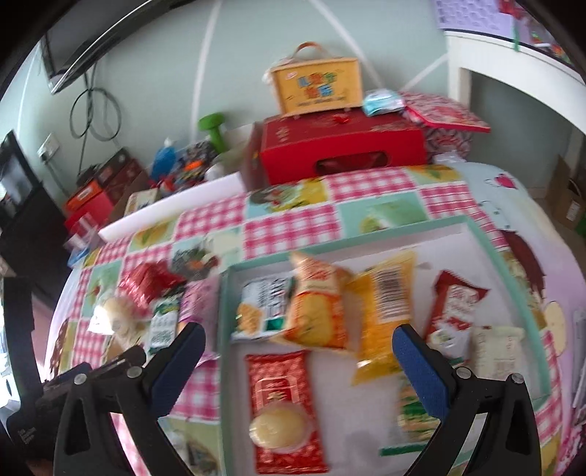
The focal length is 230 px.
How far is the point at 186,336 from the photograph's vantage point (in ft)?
0.288

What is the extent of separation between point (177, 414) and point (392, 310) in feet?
0.761

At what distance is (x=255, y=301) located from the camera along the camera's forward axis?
20.8cm

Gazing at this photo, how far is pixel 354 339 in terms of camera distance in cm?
16.6

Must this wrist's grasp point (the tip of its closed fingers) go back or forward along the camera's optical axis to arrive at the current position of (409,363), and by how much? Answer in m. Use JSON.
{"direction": "back", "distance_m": 0.046}

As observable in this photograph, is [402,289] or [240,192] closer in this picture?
[402,289]

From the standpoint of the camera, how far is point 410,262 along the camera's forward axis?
0.173m

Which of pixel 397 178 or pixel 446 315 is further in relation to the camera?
pixel 397 178

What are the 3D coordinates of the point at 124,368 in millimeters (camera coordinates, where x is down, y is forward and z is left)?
(70, 98, 109)

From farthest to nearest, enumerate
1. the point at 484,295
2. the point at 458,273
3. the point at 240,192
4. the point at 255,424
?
the point at 240,192
the point at 458,273
the point at 484,295
the point at 255,424

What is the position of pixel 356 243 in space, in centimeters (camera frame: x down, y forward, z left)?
(-1.6, 23.2, -6.3)

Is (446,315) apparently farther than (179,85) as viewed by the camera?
No

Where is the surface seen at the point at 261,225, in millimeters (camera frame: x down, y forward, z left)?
(-43, 296, 47)

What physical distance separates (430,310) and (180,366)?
0.208 m

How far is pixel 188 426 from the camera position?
0.526ft

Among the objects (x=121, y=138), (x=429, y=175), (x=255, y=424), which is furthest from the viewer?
(x=121, y=138)

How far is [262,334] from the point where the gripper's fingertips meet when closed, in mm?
70

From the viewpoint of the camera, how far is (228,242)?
293 mm

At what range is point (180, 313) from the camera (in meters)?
0.213

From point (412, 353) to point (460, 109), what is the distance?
61.7cm

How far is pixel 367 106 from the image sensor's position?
0.409 meters

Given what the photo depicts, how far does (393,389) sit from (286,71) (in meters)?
0.573

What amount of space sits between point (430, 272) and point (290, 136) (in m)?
0.355

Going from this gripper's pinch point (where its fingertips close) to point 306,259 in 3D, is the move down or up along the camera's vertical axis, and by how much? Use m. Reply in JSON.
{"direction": "up", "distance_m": 0.035}

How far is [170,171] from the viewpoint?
0.546m

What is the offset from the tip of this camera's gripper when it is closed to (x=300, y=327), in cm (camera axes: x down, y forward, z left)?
(1.4, 3.0, -0.1)

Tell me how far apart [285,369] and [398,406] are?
0.103m
